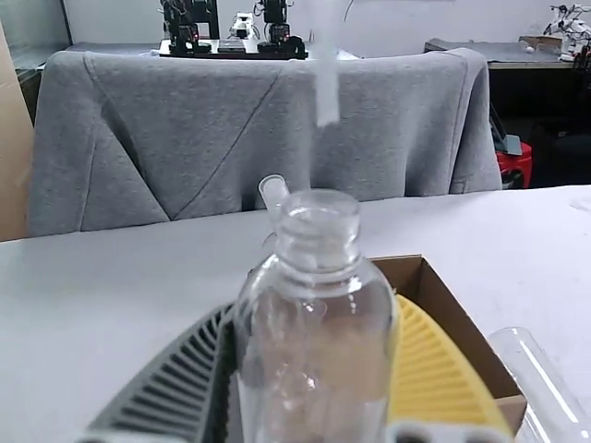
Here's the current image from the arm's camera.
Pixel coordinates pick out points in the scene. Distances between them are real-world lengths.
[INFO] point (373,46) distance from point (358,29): 11.2 centimetres.
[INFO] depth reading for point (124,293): 39.2 centimetres.
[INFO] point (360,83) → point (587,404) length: 36.5 centimetres.
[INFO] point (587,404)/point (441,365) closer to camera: Point (441,365).
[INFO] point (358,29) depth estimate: 198.8 centimetres.
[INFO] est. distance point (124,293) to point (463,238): 34.9 centimetres.
